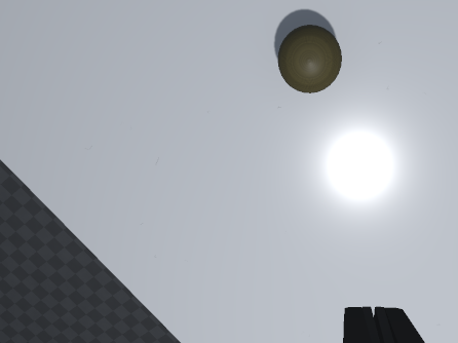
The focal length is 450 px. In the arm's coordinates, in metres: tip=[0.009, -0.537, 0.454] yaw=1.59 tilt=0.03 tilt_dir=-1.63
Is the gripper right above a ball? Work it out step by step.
Ball: pixel (309, 59)
Spot straight below the gripper: (332, 111)
Error right in the picture ~ -0.022 m
Error up in the picture ~ 0.050 m
Picture right, in the arm's axes = (cos(yaw), sin(yaw)) = (cos(1.59), sin(1.59)) = (-0.019, 1.000)
Picture up, in the arm's axes = (-sin(yaw), cos(yaw)) = (-1.000, -0.019)
Move = error right * picture right + error up * picture up = -0.022 * (-0.019, 1.000) + 0.050 * (-1.000, -0.019) = (-0.050, -0.023) m
New position = tip + move = (0.009, -0.537) + (-0.050, -0.023) = (-0.041, -0.560) m
Distance to move = sqrt((-0.050)**2 + (-0.023)**2) = 0.055 m
Lined up (within 0.02 m)? 0.055 >= 0.02, so no
